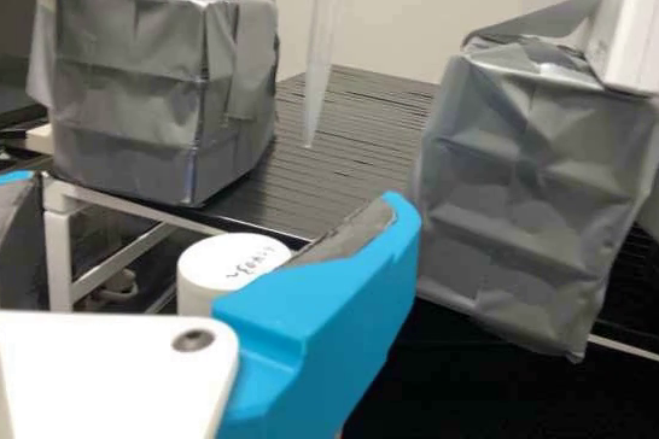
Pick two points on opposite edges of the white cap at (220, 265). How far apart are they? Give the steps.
Real span ≈ 3.7 cm
Edge pixels: (176, 296), (264, 235)
Apparent span = √((264 - 176)² + (296 - 235)²) = 107 px
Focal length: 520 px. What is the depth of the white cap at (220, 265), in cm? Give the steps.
Distance from the camera = focal length · real span / apparent span = 520 · 3.7 / 107 = 18.0 cm
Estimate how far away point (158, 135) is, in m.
0.279
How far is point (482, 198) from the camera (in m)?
0.218
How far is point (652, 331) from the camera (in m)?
0.249
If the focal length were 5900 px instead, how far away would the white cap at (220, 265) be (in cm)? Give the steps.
Distance from the camera = focal length · real span / apparent span = 5900 · 3.7 / 107 = 204.0 cm
